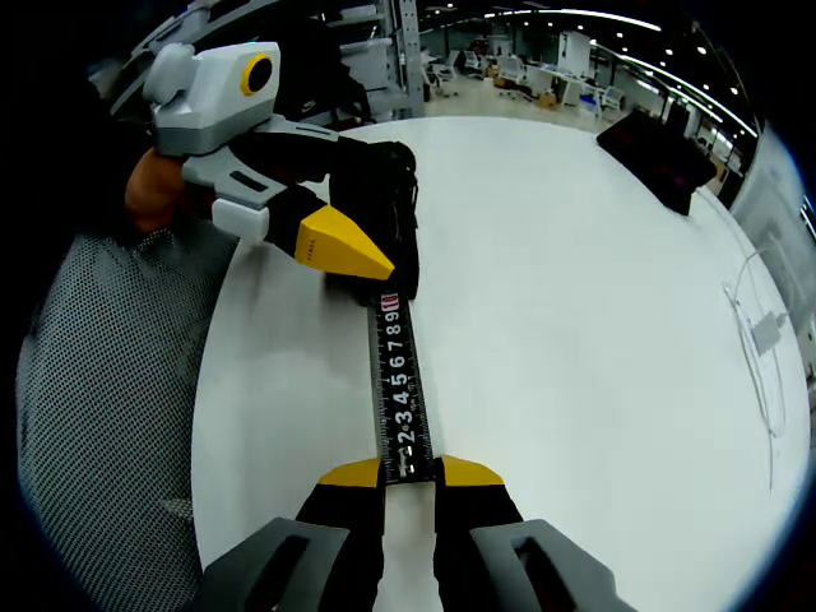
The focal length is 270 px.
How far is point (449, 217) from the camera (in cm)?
20.9
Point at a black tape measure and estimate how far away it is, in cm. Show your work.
Position in the image: (400, 415)
Opposite edges: (374, 390), (420, 383)
Span in pixels = √((420 − 374)² + (390 − 383)²) = 47 px
Real span ≈ 2.2 cm
Distance from the camera = focal length × real span / span in pixels = 270 × 2.2 / 47 = 12.6 cm
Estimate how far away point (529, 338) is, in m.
0.152
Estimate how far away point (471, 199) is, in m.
0.219
